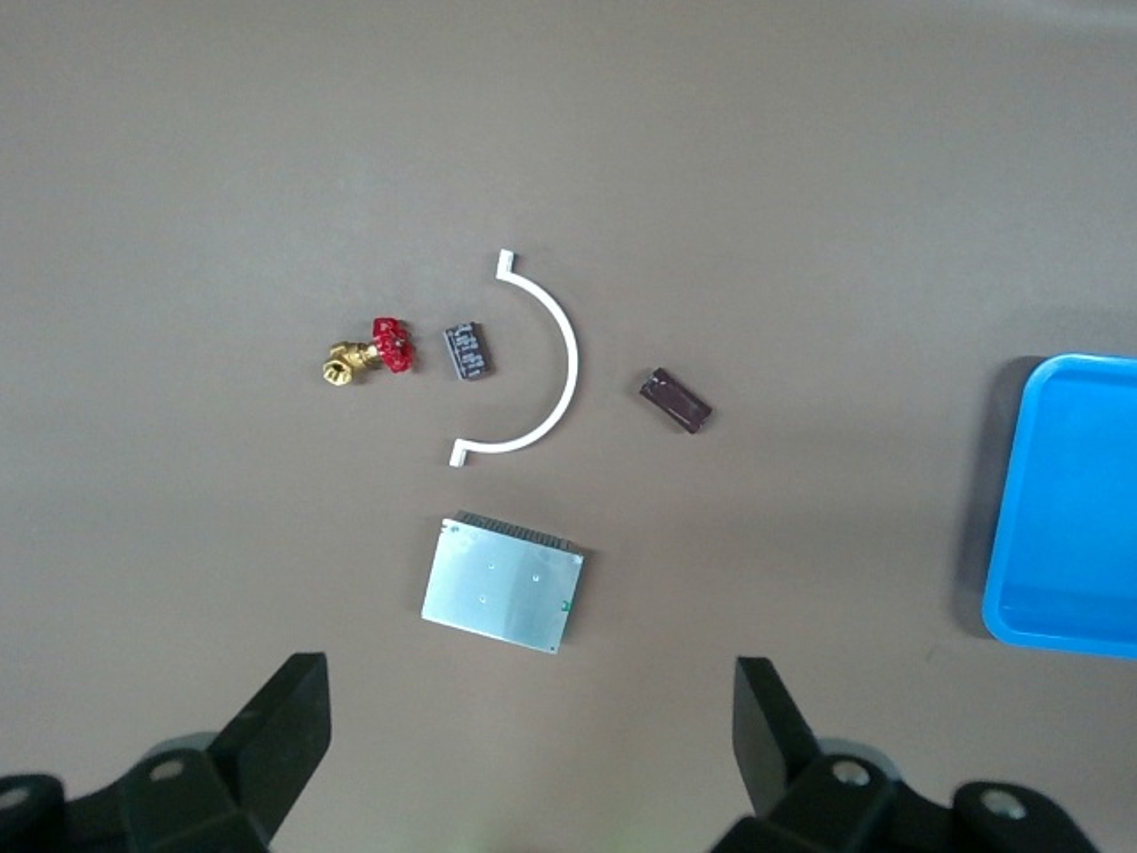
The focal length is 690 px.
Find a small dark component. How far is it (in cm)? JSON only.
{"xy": [661, 390], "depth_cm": 60.9}
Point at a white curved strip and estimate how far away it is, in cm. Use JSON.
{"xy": [507, 274], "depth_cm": 60.3}
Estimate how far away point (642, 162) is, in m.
0.602
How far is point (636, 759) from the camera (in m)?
0.679
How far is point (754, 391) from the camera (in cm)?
62.5
